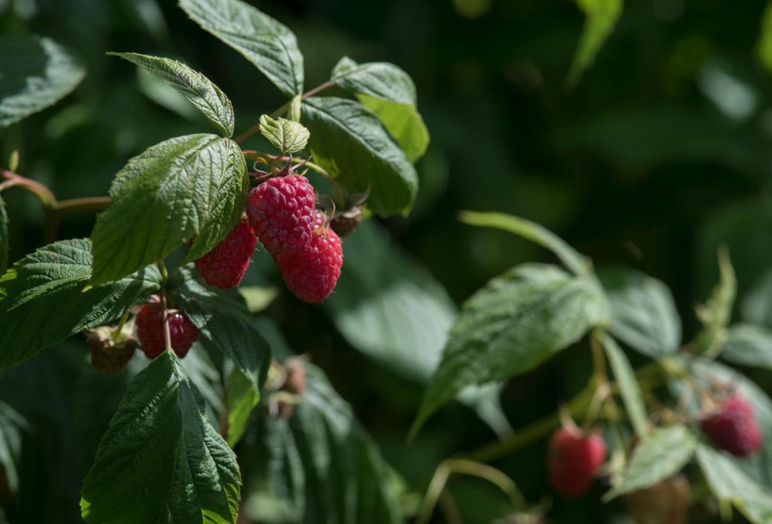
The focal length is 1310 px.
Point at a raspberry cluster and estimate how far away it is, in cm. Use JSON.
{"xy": [297, 236], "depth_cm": 37.5}
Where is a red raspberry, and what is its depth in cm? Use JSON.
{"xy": [283, 213], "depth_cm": 36.8}
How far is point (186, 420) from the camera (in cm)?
38.4
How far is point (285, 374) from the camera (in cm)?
52.9
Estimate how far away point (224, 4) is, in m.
0.432
